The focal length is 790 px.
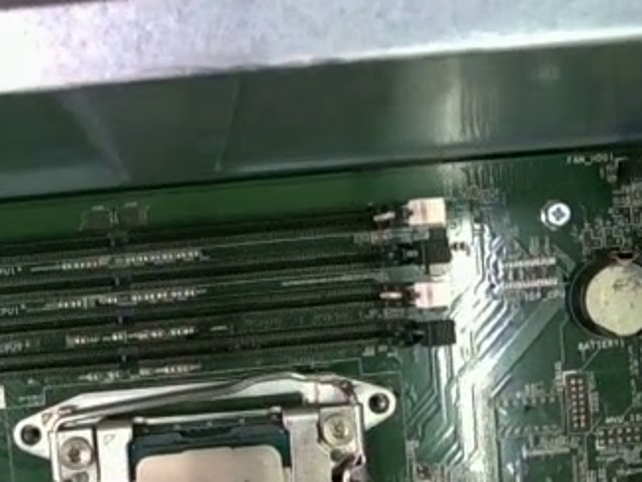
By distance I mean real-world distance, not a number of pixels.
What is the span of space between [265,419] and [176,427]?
2.4cm

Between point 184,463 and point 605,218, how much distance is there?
13.3 cm

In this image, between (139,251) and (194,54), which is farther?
(139,251)

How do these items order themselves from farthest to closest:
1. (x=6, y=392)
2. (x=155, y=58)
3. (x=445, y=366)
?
(x=445, y=366) → (x=6, y=392) → (x=155, y=58)

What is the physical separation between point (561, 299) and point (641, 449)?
0.048m

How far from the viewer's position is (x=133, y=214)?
0.207m

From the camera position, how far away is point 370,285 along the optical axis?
0.700 ft

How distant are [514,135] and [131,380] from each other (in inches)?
4.47

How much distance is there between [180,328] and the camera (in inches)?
8.14

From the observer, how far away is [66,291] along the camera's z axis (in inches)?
7.96

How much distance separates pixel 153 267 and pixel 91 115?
3.23 inches

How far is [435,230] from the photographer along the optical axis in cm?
21.5

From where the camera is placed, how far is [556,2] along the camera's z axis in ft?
0.222

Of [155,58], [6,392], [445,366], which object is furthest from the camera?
[445,366]

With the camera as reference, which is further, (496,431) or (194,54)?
(496,431)

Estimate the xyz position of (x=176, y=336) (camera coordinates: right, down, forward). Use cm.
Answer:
(-3.9, 2.6, 20.7)

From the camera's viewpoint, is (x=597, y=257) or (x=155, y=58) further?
(x=597, y=257)

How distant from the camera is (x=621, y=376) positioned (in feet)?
0.750

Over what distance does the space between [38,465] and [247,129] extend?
0.371 ft

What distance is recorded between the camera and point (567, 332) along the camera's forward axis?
0.226 metres

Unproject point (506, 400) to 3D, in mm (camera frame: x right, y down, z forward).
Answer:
(50, 44, 223)

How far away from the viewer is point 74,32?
0.200 ft

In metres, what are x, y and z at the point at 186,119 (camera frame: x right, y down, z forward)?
(-0.024, -0.021, 0.138)
